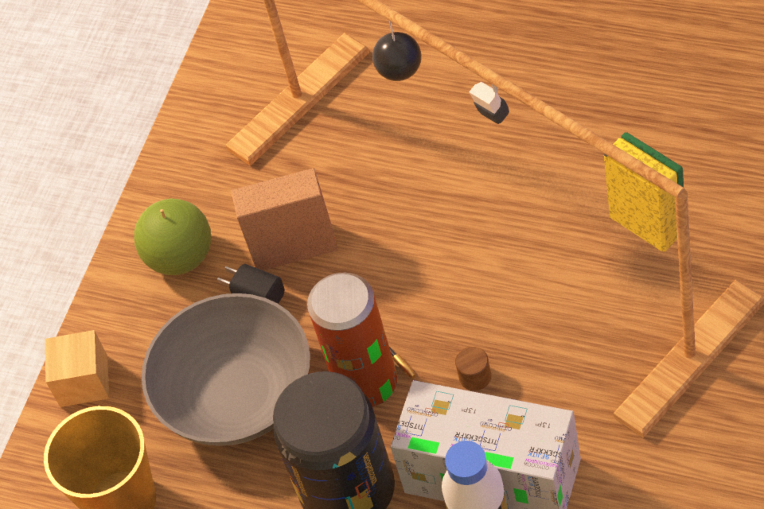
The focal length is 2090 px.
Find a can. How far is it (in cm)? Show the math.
Position in the image: (352, 334)
Opposite edges: (322, 350), (384, 330)
Size in the image = sqrt((384 - 322)**2 + (350 - 330)**2) = 65 px
Real size ~ 5.2 cm
Distance = focal length * real size / size in the image = 2090 * 5.2 / 65 = 167.2 cm
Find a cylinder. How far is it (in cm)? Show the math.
Position in the image: (473, 368)
Opposite edges: (458, 372), (489, 365)
Size in the image = sqrt((489 - 458)**2 + (372 - 365)**2) = 32 px
Real size ~ 2.6 cm
Distance = focal length * real size / size in the image = 2090 * 2.6 / 32 = 169.8 cm
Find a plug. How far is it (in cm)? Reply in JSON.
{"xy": [255, 283], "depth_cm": 177.8}
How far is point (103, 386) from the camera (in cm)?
175.2
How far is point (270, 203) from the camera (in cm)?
174.9
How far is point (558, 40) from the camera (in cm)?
190.8
